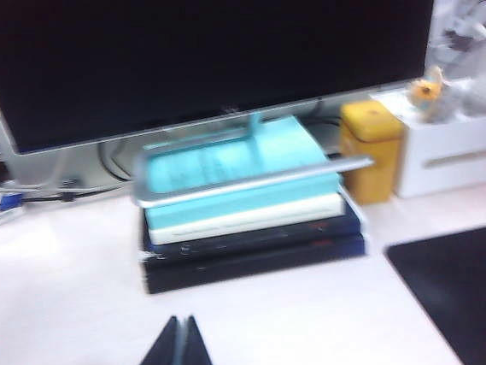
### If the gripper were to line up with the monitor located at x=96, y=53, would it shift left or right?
From what I can see, left.

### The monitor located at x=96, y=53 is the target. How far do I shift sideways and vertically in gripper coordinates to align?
You'd move 132 millimetres left and 33 millimetres down.

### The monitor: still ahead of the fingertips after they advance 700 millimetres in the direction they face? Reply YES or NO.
NO

